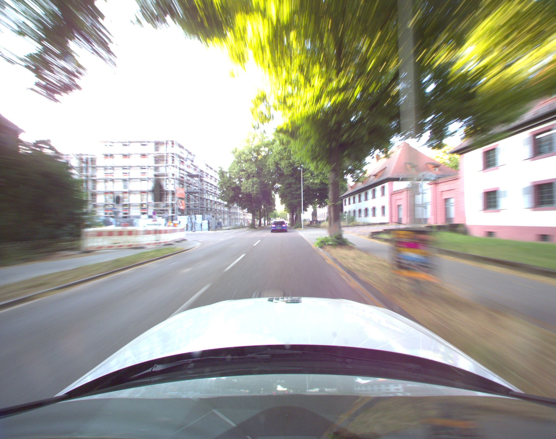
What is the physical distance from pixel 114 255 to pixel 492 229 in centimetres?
2304

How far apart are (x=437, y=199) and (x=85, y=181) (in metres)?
27.0

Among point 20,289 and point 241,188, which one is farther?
point 241,188

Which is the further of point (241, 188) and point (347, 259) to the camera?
point (241, 188)

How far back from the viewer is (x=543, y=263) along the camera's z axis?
5.68m

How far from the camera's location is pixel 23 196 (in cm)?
806

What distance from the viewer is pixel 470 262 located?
628 centimetres

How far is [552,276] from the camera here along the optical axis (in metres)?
4.62

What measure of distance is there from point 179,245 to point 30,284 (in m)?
8.08

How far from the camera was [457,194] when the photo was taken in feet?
59.6

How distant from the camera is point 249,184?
32.2m

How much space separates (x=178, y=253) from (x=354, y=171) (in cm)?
1293

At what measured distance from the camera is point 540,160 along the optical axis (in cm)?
1207

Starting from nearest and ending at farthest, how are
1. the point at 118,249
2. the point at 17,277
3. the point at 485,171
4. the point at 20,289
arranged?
the point at 20,289 → the point at 17,277 → the point at 118,249 → the point at 485,171

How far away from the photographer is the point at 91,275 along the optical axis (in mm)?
5683

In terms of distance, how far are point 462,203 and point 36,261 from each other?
1030 inches

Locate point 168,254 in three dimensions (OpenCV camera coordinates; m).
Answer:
(-5.16, 1.63, 9.44)

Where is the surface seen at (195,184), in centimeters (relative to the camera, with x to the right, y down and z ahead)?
(-1732, -662, 4155)

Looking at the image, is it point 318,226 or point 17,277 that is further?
point 318,226

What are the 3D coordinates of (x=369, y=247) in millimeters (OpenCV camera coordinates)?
(4075, 1346, 9686)

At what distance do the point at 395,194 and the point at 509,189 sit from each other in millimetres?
14695

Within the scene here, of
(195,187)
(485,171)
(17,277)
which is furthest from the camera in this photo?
(195,187)

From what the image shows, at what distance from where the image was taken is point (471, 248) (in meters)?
8.29
